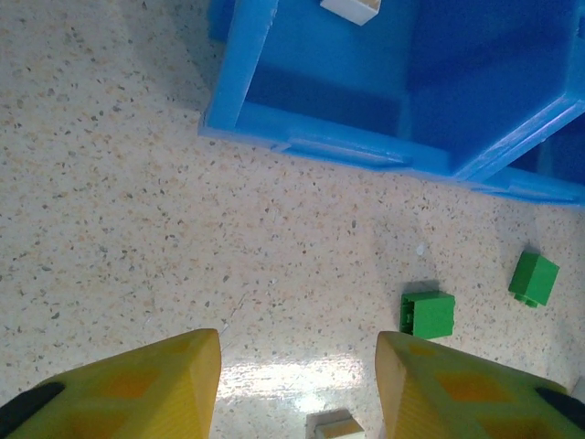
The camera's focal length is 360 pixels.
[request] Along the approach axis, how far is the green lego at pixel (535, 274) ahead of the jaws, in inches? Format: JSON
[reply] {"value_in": 7.3}
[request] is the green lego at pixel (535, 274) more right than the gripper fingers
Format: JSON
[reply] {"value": true}
